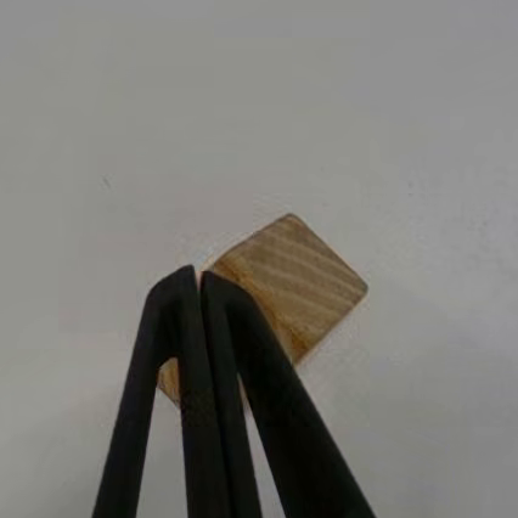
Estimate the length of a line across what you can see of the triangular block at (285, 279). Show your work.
True span: about 2.8 cm
Endpoints: (245, 239), (334, 327)
Span in pixels = sqrt((334 - 245)^2 + (327 - 239)^2) = 125 px
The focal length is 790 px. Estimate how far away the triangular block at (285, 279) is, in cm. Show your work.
Distance = focal length * true span / span in pixels = 790 * 2.8 / 125 = 17.7 cm
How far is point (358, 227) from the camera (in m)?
0.177
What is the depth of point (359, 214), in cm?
17.7
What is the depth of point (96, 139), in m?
0.183
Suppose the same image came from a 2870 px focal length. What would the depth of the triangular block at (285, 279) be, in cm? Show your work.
Distance = focal length * true span / span in pixels = 2870 * 2.8 / 125 = 64.3 cm
